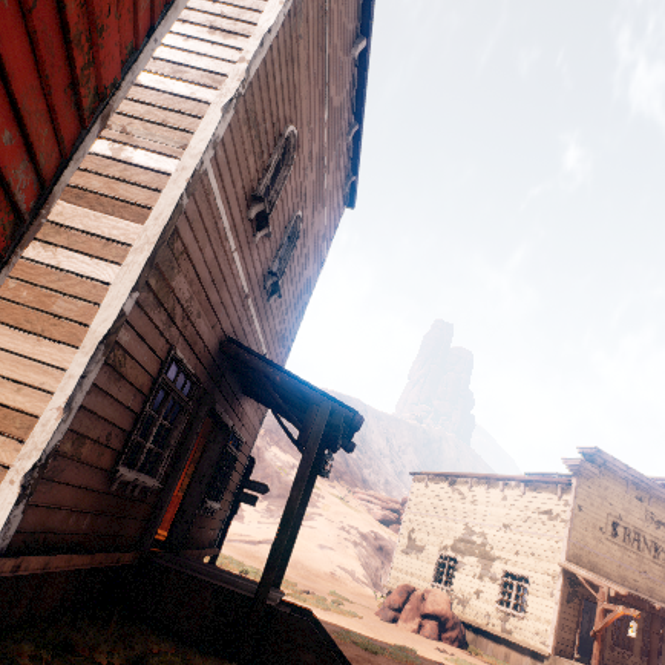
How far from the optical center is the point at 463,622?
67.4ft

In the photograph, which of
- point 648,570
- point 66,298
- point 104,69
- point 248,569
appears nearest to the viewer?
point 104,69

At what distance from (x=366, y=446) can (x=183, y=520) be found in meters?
67.8

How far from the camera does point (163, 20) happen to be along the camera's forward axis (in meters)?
3.14

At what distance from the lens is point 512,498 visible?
70.3ft

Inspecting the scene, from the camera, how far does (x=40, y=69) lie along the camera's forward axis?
6.91ft

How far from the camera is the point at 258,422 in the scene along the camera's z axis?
452 inches

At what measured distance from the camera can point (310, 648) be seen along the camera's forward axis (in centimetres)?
616

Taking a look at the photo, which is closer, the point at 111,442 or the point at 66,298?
the point at 66,298

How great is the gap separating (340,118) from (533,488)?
56.7 ft

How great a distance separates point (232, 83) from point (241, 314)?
3.45 meters

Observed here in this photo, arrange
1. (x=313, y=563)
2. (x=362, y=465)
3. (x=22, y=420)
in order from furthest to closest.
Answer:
(x=362, y=465), (x=313, y=563), (x=22, y=420)

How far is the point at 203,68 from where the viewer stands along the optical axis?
5.51m

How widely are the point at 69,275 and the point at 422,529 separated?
24415mm

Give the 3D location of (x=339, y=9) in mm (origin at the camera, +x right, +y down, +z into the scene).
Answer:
(108, -5251, 8323)

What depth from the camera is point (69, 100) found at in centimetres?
246

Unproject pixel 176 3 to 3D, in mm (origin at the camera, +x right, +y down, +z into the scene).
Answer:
(-1002, -2101, 3259)

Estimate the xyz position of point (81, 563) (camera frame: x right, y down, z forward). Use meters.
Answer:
(-2.50, 2.31, 4.75)

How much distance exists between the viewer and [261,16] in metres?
5.84

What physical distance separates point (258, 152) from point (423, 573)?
22.9 metres

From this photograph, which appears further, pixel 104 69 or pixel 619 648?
pixel 619 648

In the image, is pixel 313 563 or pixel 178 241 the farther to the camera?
pixel 313 563

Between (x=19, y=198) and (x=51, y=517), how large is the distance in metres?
3.08
